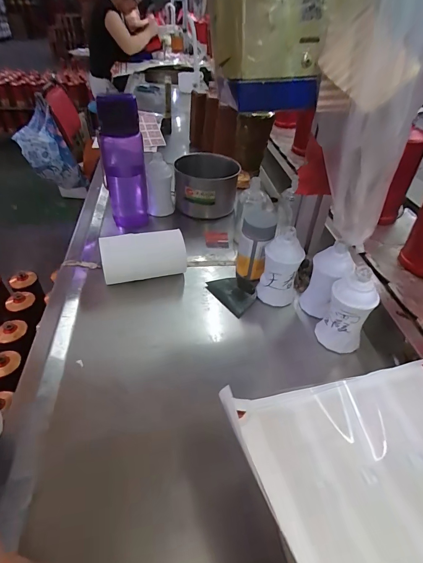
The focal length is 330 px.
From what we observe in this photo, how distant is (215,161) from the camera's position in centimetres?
73.8

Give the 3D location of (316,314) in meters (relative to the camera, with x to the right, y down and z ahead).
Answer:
(0.156, 0.049, 0.491)

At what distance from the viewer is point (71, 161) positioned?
1.24 meters

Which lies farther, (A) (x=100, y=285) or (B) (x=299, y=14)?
(A) (x=100, y=285)

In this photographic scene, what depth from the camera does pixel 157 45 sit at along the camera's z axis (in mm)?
1930

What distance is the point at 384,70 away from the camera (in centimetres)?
30.0

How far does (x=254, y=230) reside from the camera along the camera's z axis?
1.593ft

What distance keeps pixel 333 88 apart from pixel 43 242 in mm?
1761

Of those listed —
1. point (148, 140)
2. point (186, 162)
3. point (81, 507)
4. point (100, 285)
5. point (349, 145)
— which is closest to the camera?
point (81, 507)

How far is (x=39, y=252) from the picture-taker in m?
1.77

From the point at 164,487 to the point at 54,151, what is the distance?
1.21 m

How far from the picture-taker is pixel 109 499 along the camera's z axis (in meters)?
0.30

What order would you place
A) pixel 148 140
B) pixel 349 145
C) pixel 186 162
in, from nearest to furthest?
pixel 349 145 < pixel 186 162 < pixel 148 140

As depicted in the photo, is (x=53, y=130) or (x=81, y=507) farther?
(x=53, y=130)

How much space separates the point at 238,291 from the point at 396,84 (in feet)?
1.04

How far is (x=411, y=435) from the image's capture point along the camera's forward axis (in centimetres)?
30.0

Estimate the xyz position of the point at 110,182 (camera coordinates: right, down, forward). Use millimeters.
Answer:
(-181, -179, 593)

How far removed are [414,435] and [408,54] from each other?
342 millimetres

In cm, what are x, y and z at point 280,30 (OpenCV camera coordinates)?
(6.5, -23.6, 30.9)

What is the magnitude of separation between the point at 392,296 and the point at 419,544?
30.5cm

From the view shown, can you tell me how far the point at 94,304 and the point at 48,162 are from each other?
0.94 meters

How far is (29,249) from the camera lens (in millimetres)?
1817

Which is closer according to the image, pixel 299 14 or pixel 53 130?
pixel 299 14
